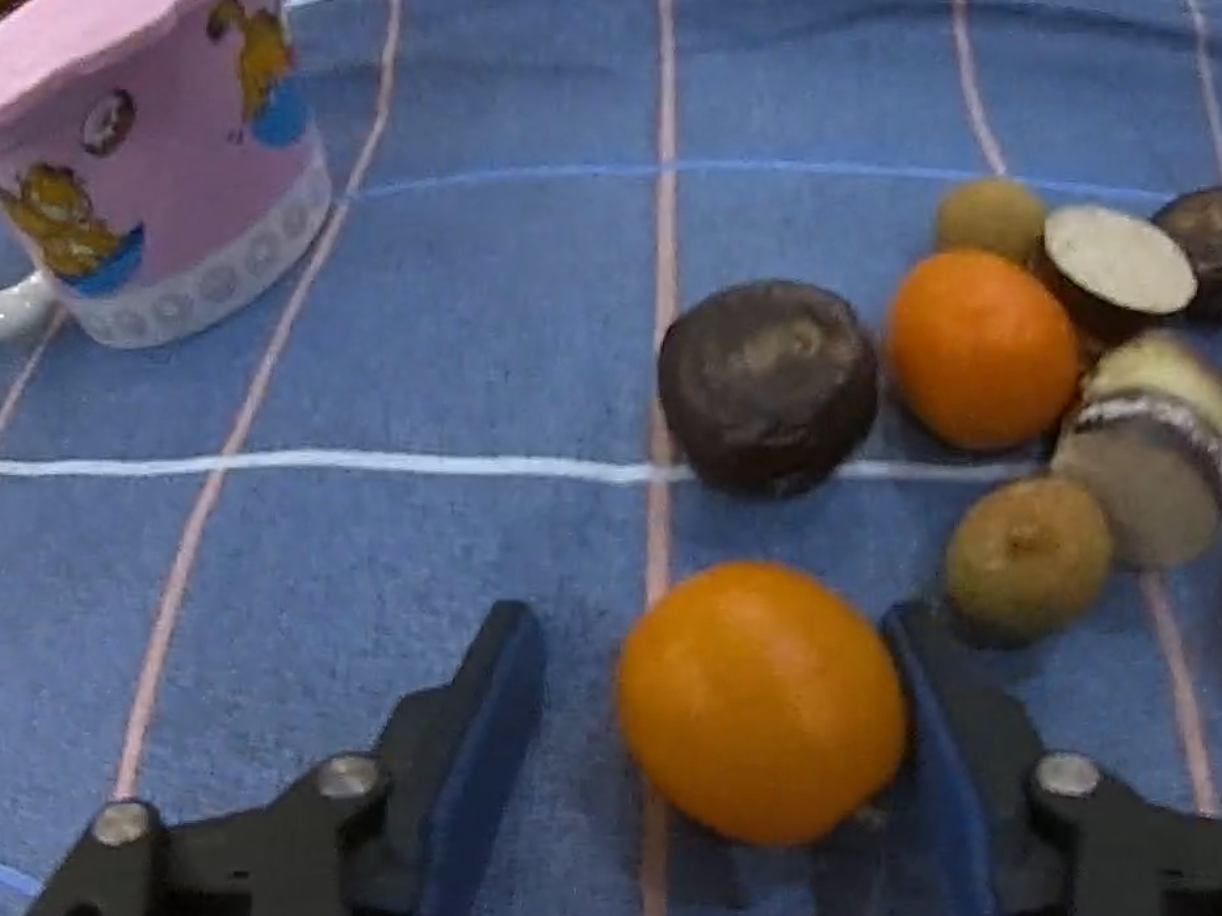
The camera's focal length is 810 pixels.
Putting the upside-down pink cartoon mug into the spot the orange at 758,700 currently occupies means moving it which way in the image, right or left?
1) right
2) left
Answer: 1
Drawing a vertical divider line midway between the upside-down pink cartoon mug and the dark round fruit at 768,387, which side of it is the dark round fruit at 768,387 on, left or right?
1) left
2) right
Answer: 2
